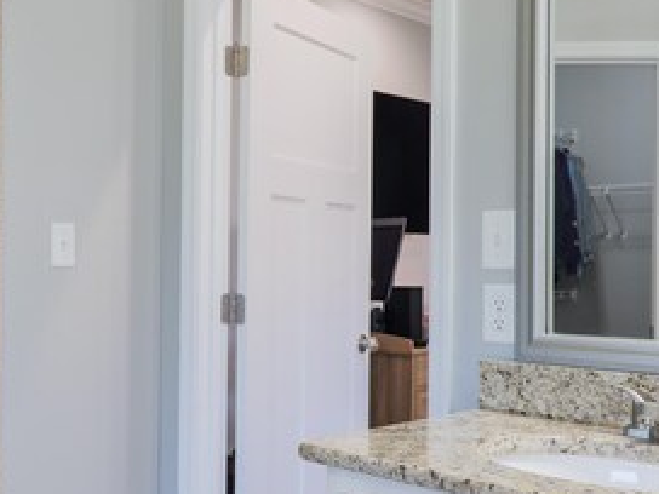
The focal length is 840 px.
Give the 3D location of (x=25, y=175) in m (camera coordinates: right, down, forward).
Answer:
(-0.79, -0.19, 2.11)

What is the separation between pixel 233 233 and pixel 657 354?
125cm

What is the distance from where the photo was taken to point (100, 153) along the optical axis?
230 centimetres

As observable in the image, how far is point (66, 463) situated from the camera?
2200mm

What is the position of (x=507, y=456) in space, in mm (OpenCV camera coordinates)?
(289, 349, 1445)

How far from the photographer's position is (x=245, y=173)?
8.06 ft

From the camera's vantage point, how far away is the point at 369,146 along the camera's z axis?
3.12 m

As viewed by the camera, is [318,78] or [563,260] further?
[318,78]

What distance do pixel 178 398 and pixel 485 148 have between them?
1162 millimetres

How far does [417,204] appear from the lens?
4.12 meters

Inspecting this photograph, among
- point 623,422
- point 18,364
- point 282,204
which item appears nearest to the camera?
point 623,422

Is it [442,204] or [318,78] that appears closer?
[442,204]

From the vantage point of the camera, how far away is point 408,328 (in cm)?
373

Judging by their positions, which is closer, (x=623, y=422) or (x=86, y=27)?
(x=623, y=422)

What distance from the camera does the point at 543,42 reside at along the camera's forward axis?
173 centimetres

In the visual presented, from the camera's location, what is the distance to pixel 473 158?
5.97 ft

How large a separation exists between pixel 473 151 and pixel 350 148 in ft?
3.92

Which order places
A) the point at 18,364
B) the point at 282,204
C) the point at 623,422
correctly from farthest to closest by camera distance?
the point at 282,204 → the point at 18,364 → the point at 623,422

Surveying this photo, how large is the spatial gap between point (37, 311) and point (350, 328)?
3.90 ft

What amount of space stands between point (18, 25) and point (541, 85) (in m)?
1.29

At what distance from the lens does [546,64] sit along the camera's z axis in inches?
68.1

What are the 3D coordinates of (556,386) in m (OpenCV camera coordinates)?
(0.42, 0.27, 1.67)

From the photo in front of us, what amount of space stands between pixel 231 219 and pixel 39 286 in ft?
1.98
